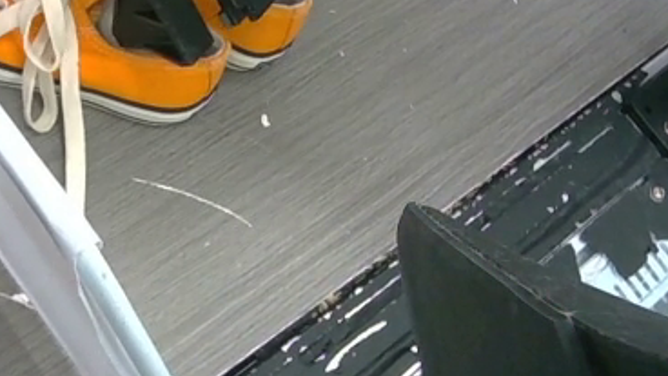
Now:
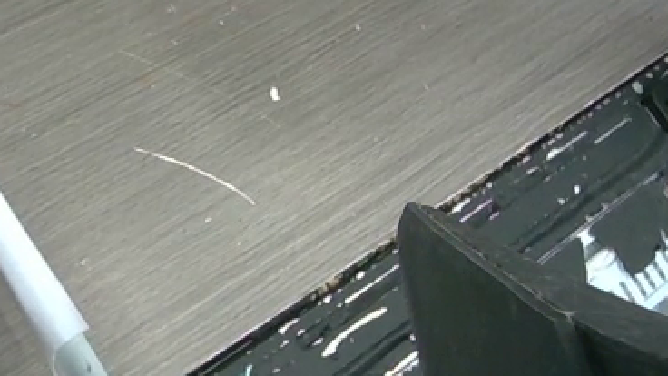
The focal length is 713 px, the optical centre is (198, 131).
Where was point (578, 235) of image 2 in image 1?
[569, 241]
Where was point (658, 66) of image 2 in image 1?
[635, 75]
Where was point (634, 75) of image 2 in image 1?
[613, 85]
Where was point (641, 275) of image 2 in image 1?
[635, 277]
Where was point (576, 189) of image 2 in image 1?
[564, 198]
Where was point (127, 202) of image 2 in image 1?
[129, 230]
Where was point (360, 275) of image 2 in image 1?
[358, 290]
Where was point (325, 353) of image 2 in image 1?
[329, 368]
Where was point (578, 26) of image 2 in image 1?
[554, 41]
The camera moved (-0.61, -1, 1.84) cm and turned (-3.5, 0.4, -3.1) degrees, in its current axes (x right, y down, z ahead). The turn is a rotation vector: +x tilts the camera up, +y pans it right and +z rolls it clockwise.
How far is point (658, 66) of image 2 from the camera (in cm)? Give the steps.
Same point in image 1: (635, 75)
Lens distortion: small
With the camera's turn undone = (635, 75) rotated by (3.5, -0.4, 3.1) degrees = (634, 55)
Parallax in x = 634 - 658 = -24 px
Pixels from centre = 634 - 198 = 436 px
Depth = (focal length · move right - pixels from centre · move ahead) / parallax = (713 · (-0.61) - 436 · 1.84) / (-24) = (-434.93 - 802.24) / (-24) = -1237.17 / (-24) = 51.5 cm
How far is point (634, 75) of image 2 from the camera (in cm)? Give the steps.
Same point in image 1: (613, 85)
Lens distortion: small
With the camera's turn undone = (613, 85) rotated by (3.5, -0.4, 3.1) degrees = (611, 64)
Parallax in x = 611 - 634 = -23 px
Pixels from centre = 611 - 198 = 413 px
Depth = (focal length · move right - pixels from centre · move ahead) / parallax = (713 · (-0.61) - 413 · 1.84) / (-23) = (-434.93 - 759.92) / (-23) = -1194.85 / (-23) = 51.9 cm
